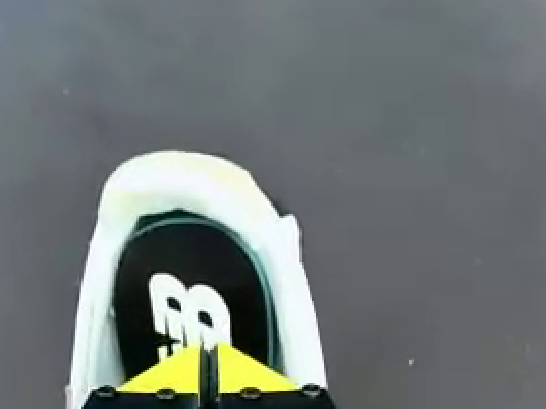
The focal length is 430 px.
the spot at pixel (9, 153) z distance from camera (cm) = 24.9
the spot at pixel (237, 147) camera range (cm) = 25.2
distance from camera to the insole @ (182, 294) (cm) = 14.0
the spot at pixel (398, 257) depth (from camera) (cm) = 23.5
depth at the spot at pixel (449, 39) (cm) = 27.9
